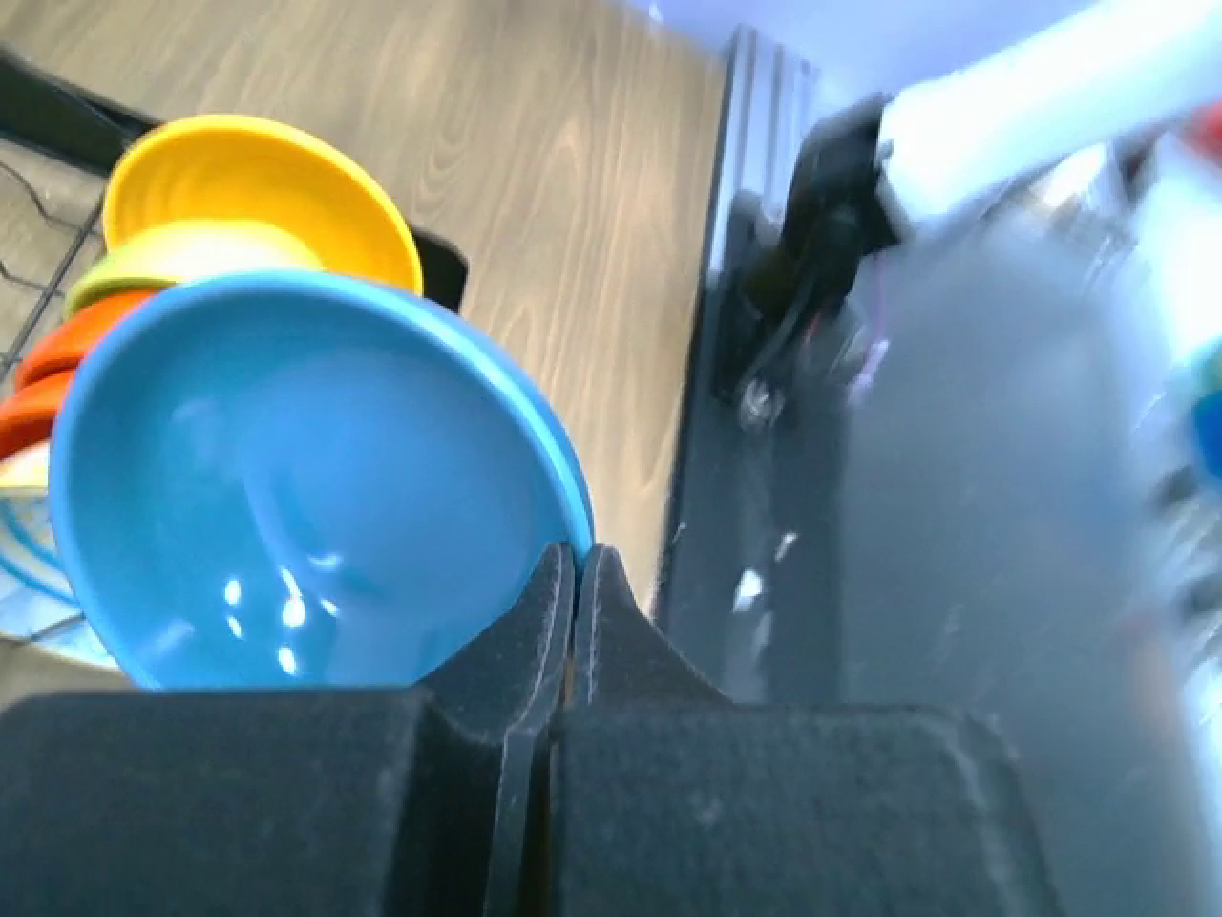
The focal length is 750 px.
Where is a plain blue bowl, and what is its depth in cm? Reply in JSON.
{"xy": [312, 482], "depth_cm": 16.8}
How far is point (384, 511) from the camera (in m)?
0.170
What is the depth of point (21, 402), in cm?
23.4
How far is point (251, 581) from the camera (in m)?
0.171
